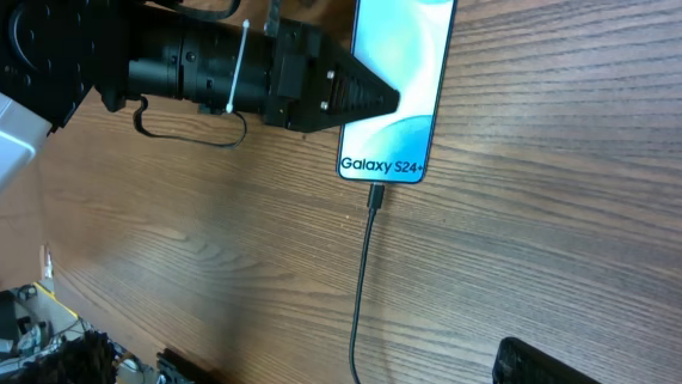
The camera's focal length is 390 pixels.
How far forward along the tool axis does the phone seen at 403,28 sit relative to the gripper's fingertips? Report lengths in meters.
0.265 m along the approach axis.
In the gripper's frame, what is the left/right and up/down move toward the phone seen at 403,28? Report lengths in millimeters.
It's 73 mm right and 78 mm up.
